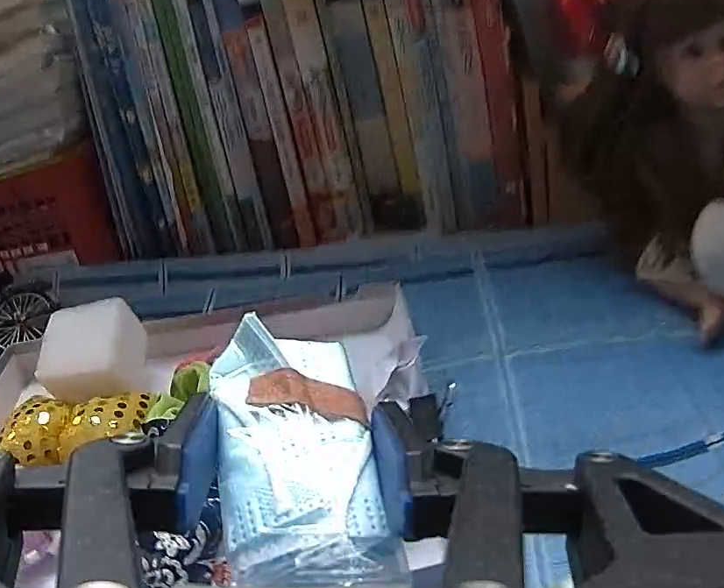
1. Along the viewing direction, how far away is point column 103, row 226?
545 mm
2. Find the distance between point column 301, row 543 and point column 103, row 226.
497 mm
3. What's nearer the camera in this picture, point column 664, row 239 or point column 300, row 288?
point column 664, row 239
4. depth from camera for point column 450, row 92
521 mm
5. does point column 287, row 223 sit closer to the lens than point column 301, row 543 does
no
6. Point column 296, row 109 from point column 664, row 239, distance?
311 mm
